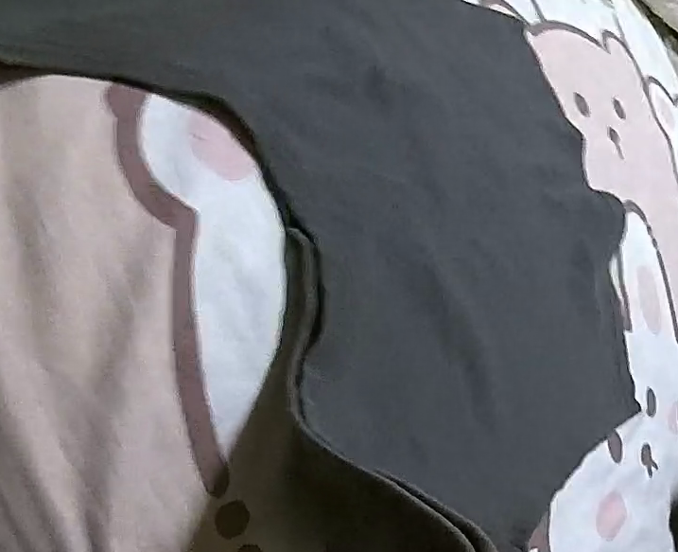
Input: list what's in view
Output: dark grey cloth, cartoon-print fabric
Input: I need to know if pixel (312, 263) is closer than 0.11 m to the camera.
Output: nope
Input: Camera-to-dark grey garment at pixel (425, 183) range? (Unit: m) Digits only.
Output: 0.301
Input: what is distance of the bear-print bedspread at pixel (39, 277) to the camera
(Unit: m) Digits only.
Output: 0.185
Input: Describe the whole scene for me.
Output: A piece of dark grey fabric is spread over a larger cloth printed with cartoon animals in pink and white. The grey piece has curved edges and a few soft wrinkles. The printed cloth shows on both the left and right sides.
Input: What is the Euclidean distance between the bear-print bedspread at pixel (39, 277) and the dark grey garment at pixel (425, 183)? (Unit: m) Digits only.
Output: 0.192
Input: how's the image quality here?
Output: It's a bit soft and grainy, with fairly dim lighting, especially toward the bottom.
